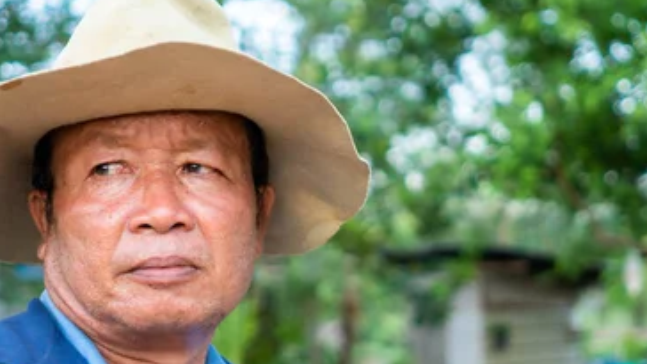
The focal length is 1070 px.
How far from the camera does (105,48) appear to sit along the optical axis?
1.69m

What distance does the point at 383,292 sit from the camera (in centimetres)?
1422

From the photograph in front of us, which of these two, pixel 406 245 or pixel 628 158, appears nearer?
pixel 628 158

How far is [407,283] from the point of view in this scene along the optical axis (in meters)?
14.9

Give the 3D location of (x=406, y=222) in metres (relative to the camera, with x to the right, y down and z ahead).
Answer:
(1.00, 0.50, 13.00)

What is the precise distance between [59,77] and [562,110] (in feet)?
27.4

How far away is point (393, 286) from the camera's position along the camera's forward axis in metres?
14.4

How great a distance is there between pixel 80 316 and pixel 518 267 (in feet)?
49.5

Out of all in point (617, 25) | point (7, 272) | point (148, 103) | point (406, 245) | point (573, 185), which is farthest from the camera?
point (406, 245)

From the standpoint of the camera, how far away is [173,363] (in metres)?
1.81

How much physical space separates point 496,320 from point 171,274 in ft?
50.2

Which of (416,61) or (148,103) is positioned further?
(416,61)

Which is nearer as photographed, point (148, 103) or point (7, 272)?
point (148, 103)

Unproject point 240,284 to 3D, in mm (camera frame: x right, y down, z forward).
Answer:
(-141, 176, 1820)

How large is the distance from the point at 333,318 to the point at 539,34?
5444 mm

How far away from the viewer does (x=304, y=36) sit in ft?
33.0

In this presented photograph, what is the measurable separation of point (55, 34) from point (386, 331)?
1651 centimetres

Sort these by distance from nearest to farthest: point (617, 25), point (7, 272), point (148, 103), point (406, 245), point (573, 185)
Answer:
point (148, 103)
point (7, 272)
point (617, 25)
point (573, 185)
point (406, 245)

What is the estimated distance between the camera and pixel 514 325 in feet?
55.7

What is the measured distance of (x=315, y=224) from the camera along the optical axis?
229 centimetres

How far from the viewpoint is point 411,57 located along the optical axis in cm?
1082

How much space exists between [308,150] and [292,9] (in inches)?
279

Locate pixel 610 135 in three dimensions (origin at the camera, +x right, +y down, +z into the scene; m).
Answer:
(2.60, -0.42, 9.84)
